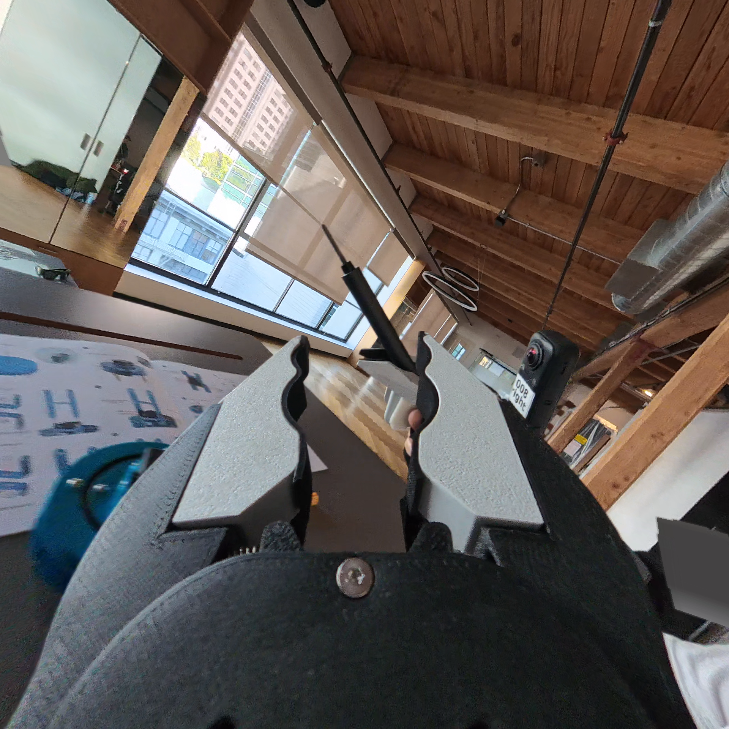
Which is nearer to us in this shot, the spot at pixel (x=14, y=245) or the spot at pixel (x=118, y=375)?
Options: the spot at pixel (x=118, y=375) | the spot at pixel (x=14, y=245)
the spot at pixel (x=118, y=375)

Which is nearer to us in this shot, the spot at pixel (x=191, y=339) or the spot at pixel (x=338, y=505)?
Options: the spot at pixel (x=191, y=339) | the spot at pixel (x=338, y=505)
the spot at pixel (x=338, y=505)

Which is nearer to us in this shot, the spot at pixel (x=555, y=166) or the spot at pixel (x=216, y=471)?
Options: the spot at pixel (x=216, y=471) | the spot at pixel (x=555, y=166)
the spot at pixel (x=216, y=471)

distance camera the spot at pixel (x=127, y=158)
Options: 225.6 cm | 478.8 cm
225.6 cm

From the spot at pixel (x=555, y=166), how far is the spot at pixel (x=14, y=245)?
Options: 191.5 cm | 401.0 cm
401.0 cm

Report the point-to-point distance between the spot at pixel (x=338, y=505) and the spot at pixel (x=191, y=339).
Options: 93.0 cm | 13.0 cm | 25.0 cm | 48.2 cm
48.2 cm

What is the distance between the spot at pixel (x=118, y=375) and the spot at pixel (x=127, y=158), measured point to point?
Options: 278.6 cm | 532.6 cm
278.6 cm

